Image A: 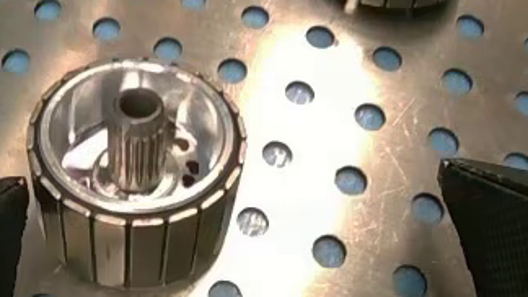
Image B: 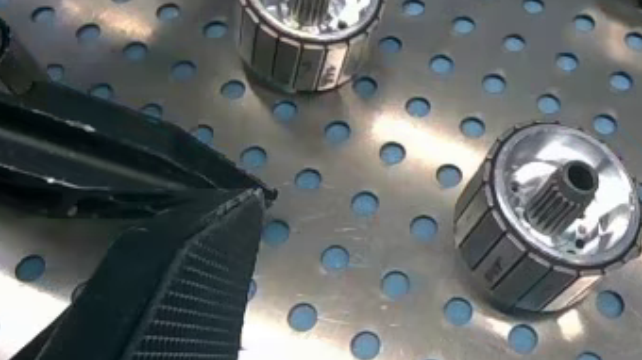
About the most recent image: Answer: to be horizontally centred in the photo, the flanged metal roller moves left.
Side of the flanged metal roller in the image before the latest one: left.
